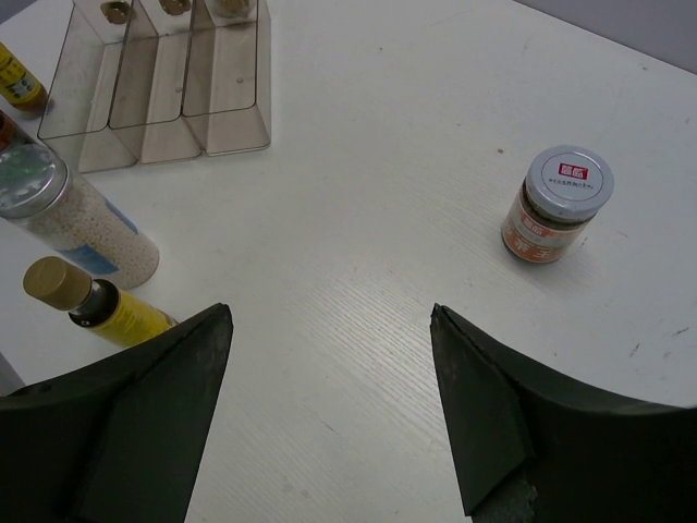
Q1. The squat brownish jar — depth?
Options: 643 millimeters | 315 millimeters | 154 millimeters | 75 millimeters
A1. 315 millimeters

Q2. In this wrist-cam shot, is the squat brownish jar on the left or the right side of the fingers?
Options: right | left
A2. right

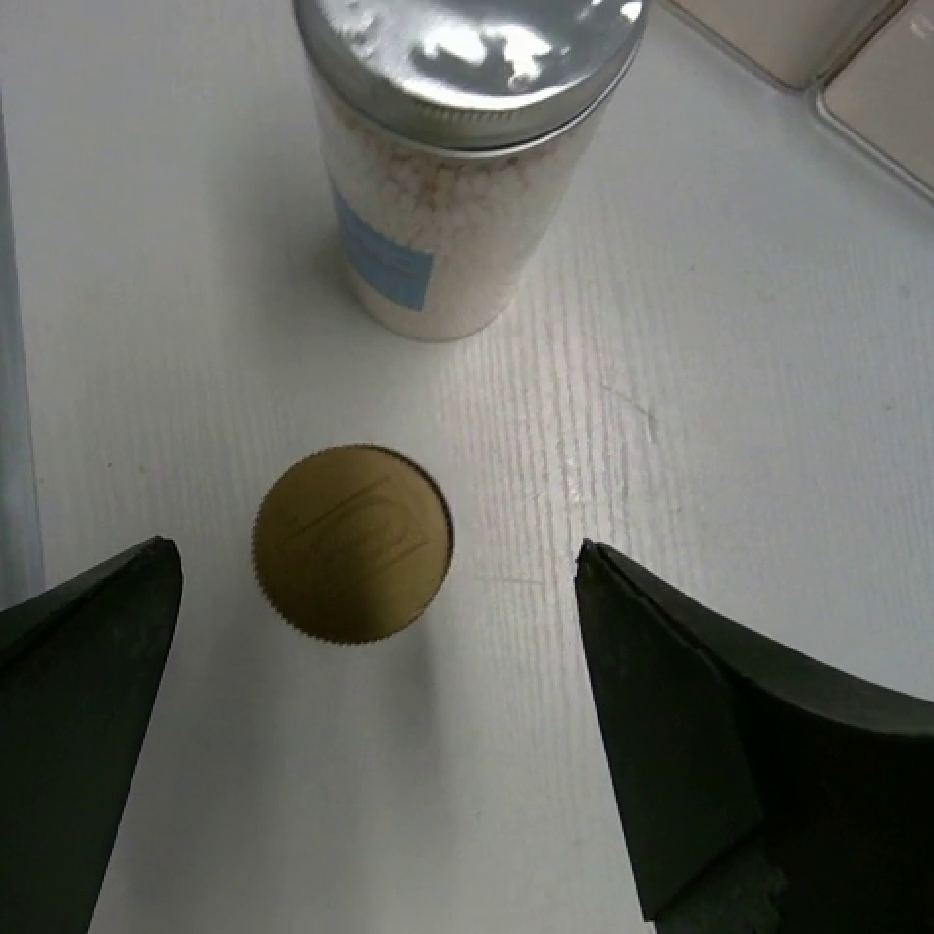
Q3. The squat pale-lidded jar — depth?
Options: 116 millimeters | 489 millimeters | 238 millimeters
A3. 116 millimeters

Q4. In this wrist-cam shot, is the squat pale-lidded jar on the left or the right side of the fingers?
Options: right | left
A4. right

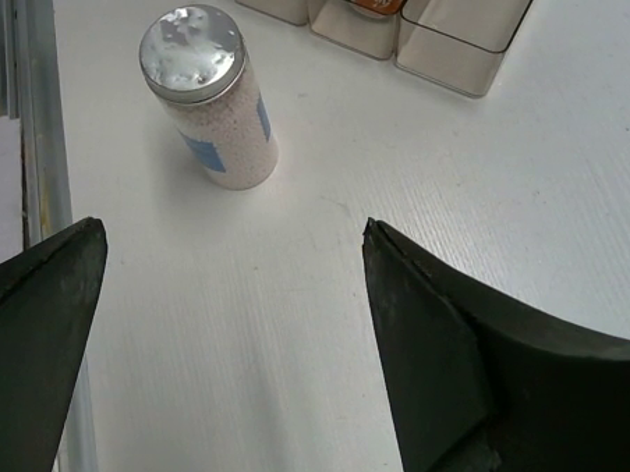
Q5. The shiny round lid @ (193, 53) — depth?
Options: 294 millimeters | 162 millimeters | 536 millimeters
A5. 294 millimeters

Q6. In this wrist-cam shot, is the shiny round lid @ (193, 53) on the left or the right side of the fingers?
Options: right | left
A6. left

